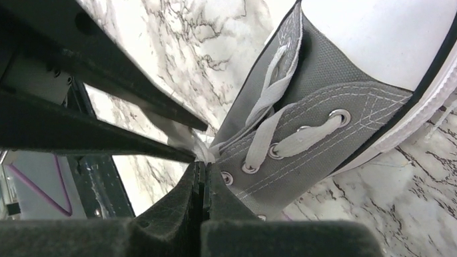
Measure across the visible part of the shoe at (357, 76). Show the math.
Physical size ≈ 8.4 cm
Endpoints: (284, 18), (419, 126)
Size in the image = √((419 − 284)² + (126 − 18)²) = 173 px
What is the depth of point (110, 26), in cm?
34.8
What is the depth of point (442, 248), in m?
0.142
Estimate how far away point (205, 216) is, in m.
0.081
